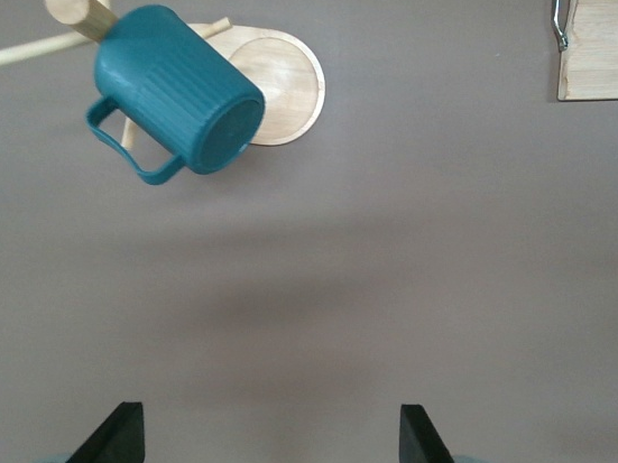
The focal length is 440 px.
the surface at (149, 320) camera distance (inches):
23.5
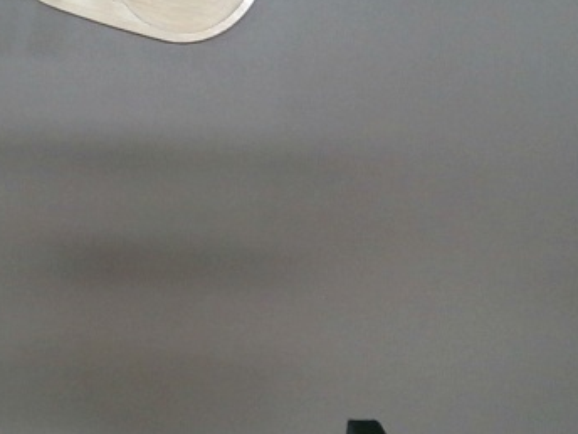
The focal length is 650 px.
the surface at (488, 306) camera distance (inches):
26.0
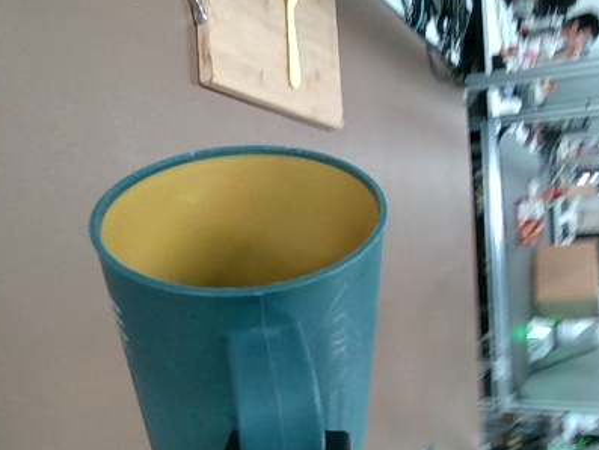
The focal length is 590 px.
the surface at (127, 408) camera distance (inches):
19.5
